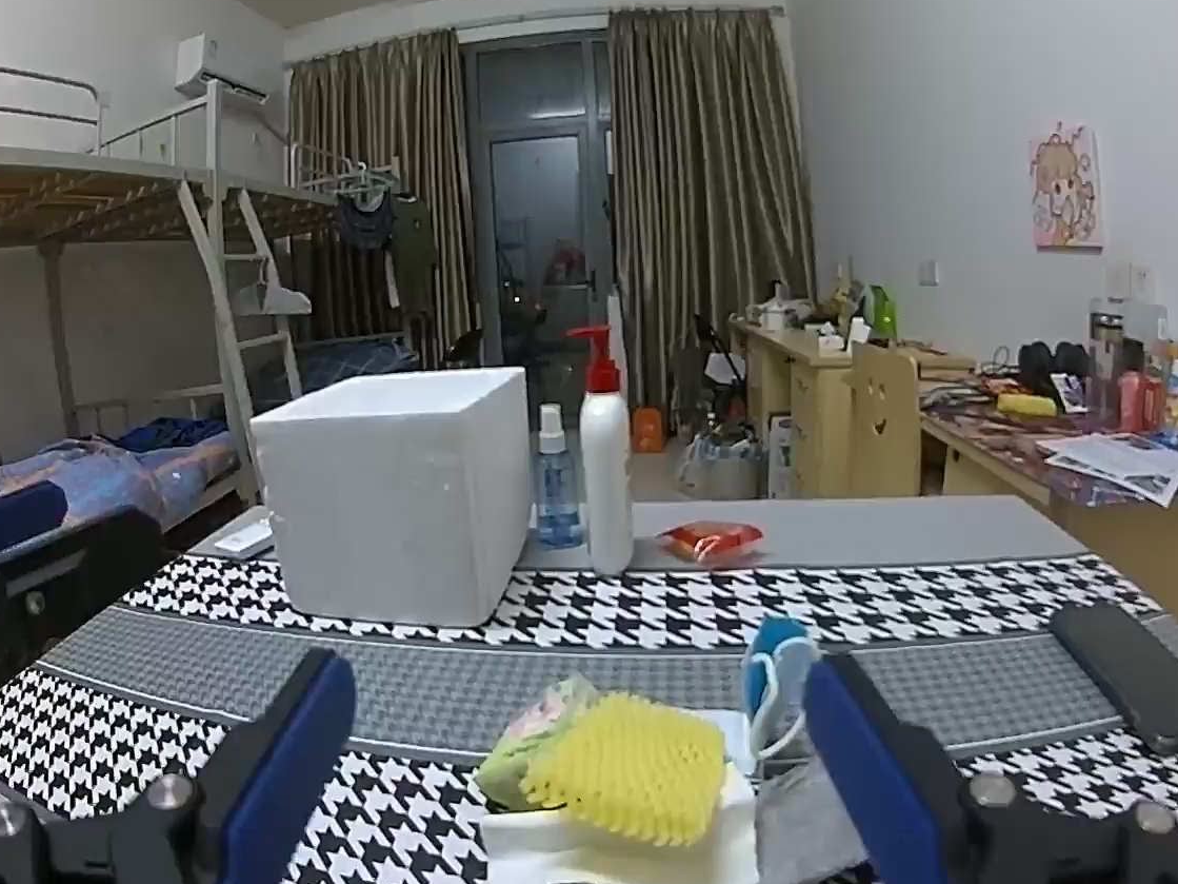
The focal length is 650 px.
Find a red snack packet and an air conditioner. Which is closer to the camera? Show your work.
Red snack packet: pixel (709, 543), depth ≈ 52.8 cm
Air conditioner: pixel (205, 62), depth ≈ 246.4 cm
Compare the depths: 52.8 < 246.4
Closer to the camera: red snack packet
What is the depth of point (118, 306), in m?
2.354
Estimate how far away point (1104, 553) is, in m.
0.629
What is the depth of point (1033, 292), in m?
1.371
